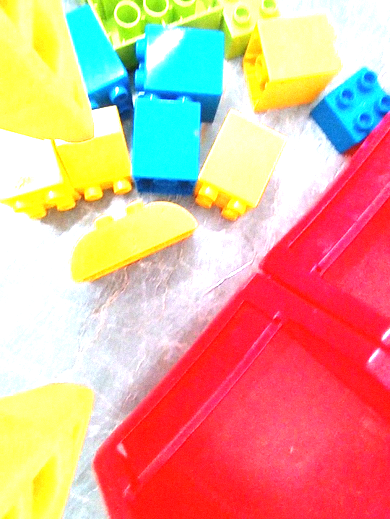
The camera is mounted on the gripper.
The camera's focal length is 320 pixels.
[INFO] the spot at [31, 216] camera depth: 0.160m.
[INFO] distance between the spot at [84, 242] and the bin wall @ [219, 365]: 0.085m.
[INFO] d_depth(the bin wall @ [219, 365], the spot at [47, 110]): 0.064m.
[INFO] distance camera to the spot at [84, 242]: 0.153m.
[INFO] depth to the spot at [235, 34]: 0.169m.
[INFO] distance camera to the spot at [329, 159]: 0.193m.
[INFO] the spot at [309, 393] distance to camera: 0.185m.
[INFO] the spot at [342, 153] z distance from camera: 0.192m.
